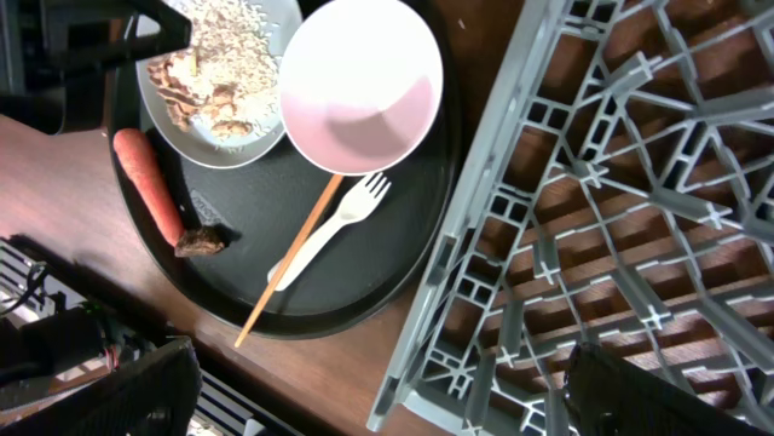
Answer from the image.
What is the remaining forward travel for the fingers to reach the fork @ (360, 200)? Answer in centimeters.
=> ~23.1 centimeters
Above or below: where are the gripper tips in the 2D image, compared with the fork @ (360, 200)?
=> below
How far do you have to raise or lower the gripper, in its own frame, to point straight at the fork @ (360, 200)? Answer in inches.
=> 2.0 inches down
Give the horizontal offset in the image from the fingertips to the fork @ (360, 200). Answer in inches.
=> 0.8 inches to the left
